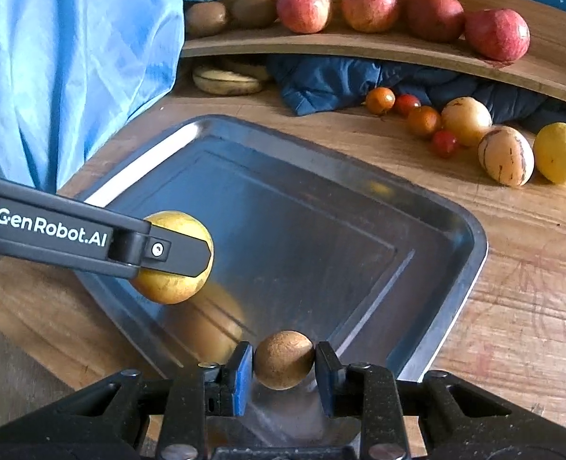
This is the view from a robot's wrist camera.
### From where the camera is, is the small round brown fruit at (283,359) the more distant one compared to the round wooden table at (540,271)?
nope

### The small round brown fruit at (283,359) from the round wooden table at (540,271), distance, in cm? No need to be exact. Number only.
19

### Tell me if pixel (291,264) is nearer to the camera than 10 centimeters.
nope

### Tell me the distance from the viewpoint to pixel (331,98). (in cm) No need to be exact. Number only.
35

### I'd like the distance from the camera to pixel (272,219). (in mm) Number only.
253

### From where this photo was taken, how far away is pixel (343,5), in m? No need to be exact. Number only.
0.33

